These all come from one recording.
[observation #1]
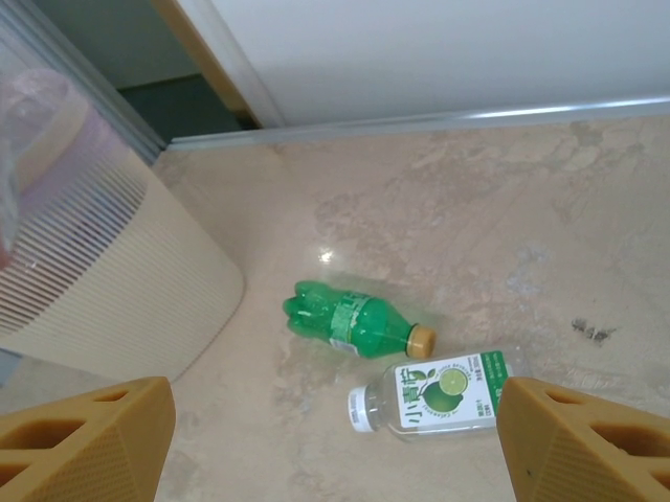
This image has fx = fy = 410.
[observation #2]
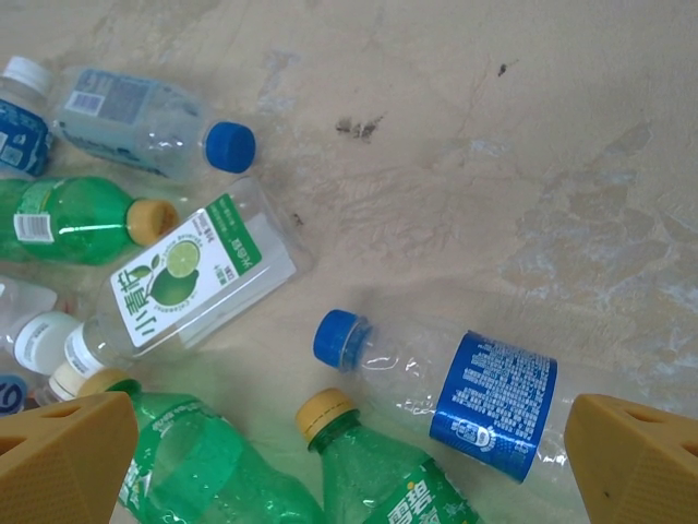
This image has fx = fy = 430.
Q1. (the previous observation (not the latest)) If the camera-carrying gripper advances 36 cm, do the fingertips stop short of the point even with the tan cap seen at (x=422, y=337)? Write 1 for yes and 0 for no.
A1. 0

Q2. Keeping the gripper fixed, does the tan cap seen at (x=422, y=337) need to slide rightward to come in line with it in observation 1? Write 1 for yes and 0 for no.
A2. 0

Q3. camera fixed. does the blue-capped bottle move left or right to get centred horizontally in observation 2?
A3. right

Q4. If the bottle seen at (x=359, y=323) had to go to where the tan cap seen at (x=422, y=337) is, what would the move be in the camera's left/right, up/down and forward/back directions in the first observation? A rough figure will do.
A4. right: 6 cm / down: 1 cm / back: 2 cm

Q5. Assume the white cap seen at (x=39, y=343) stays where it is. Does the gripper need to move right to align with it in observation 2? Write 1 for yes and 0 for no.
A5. 0

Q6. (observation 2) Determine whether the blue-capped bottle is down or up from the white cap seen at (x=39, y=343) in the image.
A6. up

